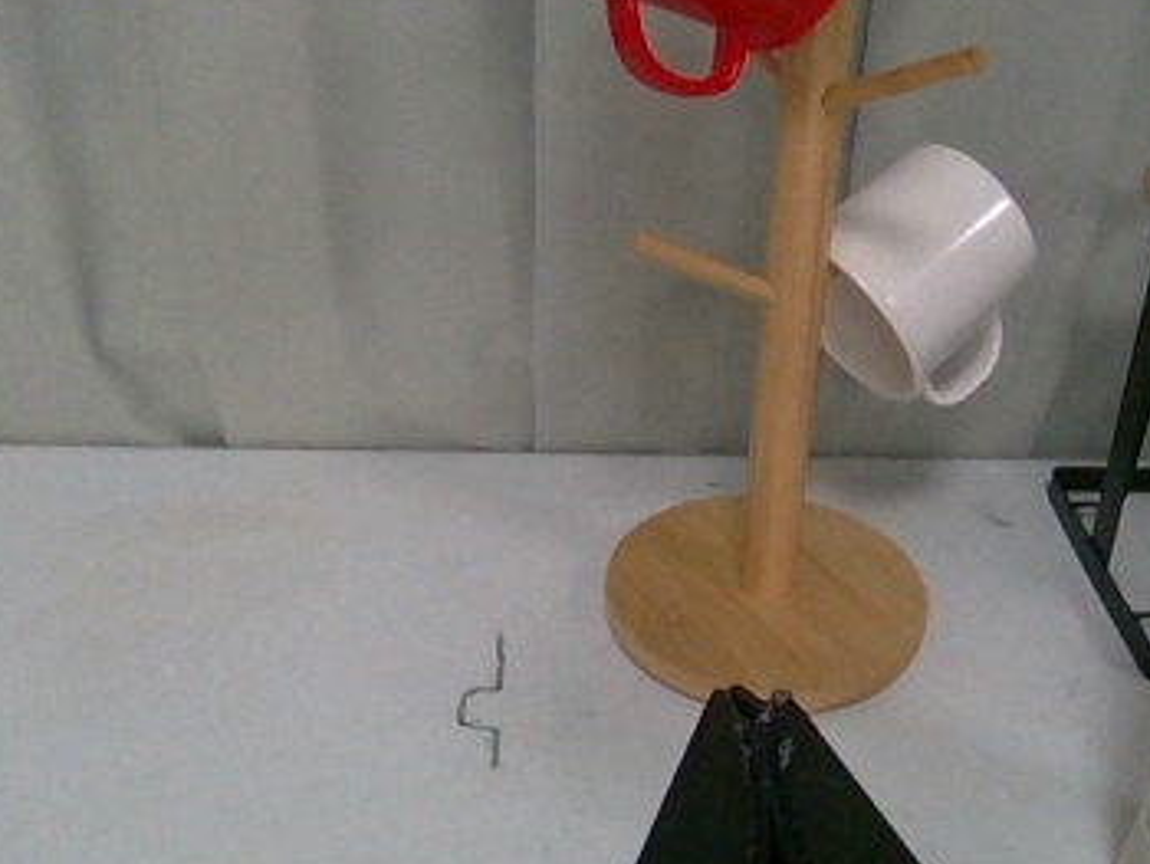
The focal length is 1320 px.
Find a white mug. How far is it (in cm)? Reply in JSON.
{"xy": [931, 241], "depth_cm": 44.4}
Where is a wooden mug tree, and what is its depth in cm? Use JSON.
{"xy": [773, 592], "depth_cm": 50.4}
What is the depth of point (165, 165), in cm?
51.2
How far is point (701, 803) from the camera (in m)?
0.084
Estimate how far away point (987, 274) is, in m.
0.453
